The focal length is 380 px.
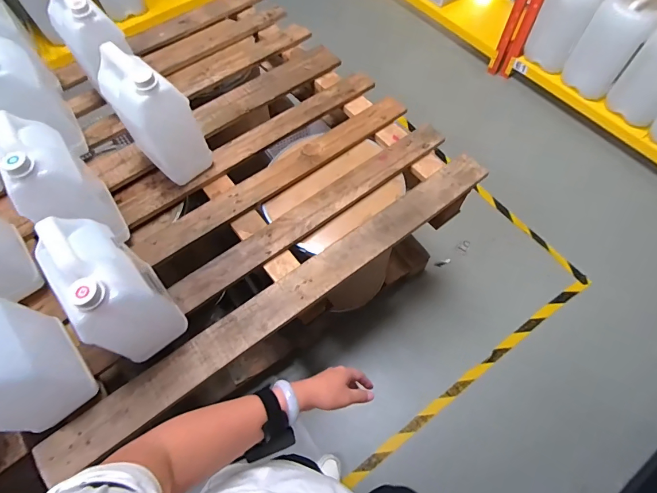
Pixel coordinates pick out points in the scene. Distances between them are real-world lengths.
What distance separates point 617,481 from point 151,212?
158.3 centimetres

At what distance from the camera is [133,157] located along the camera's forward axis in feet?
3.460

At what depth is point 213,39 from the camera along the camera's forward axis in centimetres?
132.8

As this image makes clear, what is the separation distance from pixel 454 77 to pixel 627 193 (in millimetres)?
1201

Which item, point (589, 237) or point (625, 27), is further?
point (589, 237)

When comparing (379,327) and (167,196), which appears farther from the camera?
(379,327)

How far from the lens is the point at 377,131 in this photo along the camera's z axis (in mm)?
1081

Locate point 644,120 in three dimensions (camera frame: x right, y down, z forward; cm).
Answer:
(145.7, -57.8, 173.5)

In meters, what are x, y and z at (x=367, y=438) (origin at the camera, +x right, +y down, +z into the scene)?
(0.138, 0.670, 1.318)

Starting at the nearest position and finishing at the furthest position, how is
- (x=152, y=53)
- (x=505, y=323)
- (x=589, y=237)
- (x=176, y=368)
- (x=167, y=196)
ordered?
1. (x=176, y=368)
2. (x=167, y=196)
3. (x=152, y=53)
4. (x=505, y=323)
5. (x=589, y=237)

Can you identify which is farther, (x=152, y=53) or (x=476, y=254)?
(x=476, y=254)

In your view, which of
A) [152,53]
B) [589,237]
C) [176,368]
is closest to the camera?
[176,368]

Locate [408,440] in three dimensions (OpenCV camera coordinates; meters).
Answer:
(0.278, 0.674, 1.306)

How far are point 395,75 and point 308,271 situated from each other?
2.224 metres

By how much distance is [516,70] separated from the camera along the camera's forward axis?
6.843ft

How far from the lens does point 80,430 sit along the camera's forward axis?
719 mm

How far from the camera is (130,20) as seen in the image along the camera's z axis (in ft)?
7.490

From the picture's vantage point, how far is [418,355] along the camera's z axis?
1.475m

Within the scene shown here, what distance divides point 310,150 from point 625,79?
1.615m

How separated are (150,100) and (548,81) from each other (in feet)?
6.639

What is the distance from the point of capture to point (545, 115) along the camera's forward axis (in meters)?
2.121

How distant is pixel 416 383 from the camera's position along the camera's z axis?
4.568ft

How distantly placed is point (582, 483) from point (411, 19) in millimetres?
2533
